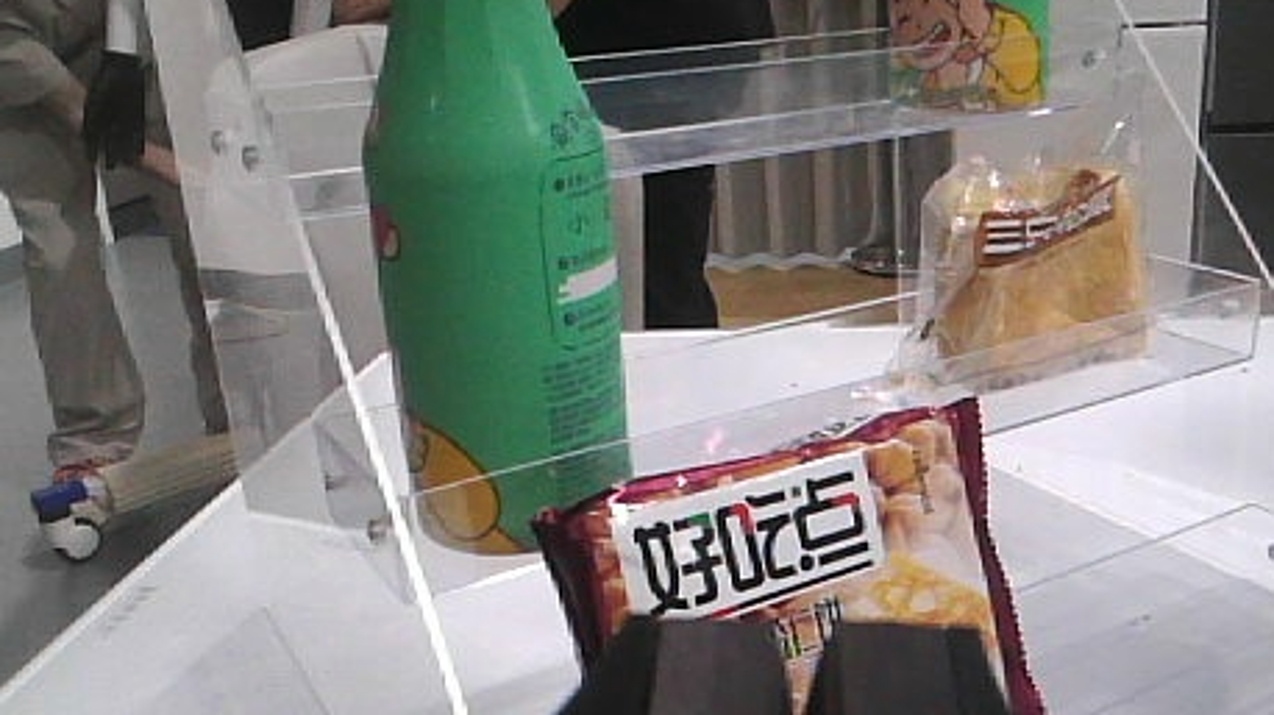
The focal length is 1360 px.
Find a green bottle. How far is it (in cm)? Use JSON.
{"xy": [490, 221], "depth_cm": 35.7}
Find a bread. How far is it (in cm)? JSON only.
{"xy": [1030, 271], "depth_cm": 47.2}
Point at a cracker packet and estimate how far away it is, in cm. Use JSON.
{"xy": [796, 568], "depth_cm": 37.8}
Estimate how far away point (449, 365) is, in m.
0.371
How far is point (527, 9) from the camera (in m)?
0.358
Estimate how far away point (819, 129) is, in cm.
50.7
